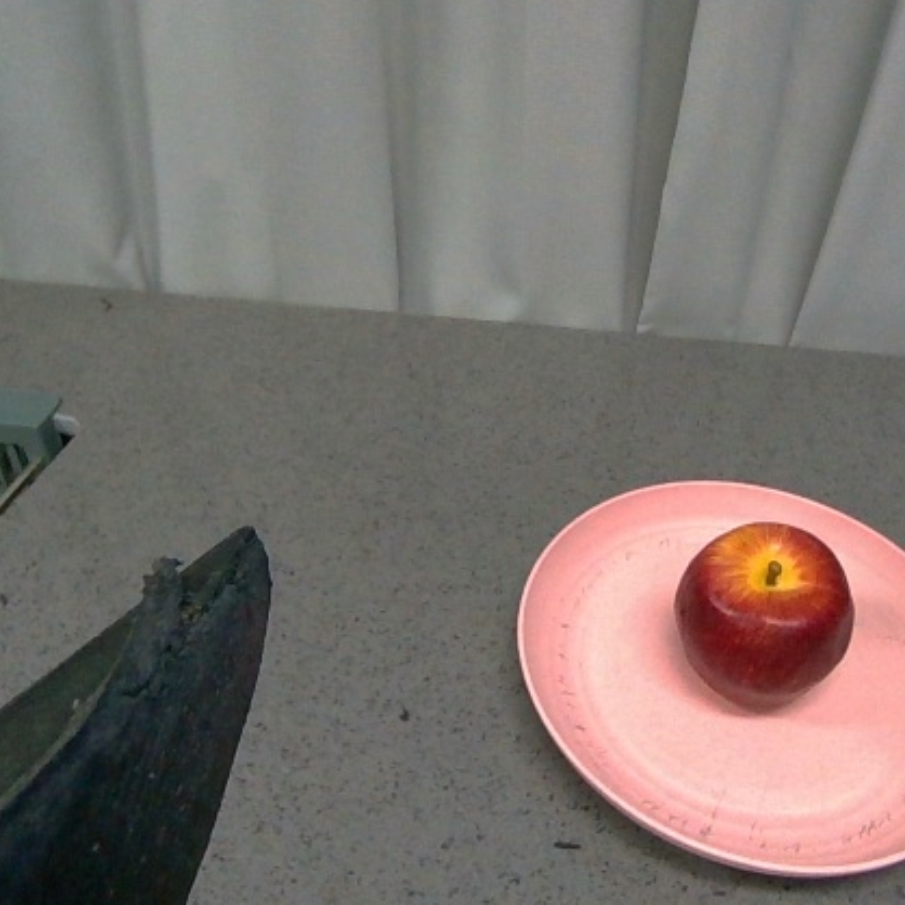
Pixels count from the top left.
For alignment with the apple located at (765, 602), is a rightward move of the end effector required?
Yep
For alignment with the plate located at (841, 784), is a rightward move of the end effector required?
Yep
Is the apple located at (765, 602) beyond where the jaws end up after a 0.3 metres advance along their pointing direction?
Nope
Ignoring left-right and up-down, how far ahead of the fingers along the tool axis is the plate located at (841, 784)?
Approx. 0.17 metres
